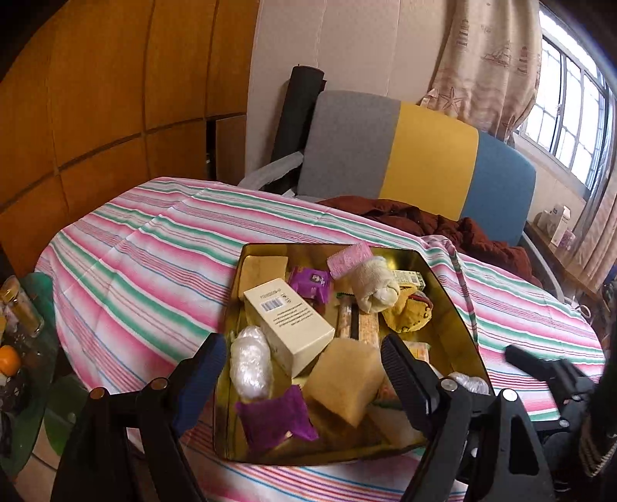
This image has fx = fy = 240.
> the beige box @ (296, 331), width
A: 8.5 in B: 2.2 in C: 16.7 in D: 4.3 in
B: 2.2 in
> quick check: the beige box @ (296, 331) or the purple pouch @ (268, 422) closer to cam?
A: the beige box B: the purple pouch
B: the purple pouch
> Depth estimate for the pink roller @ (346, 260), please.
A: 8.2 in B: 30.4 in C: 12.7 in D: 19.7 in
C: 12.7 in
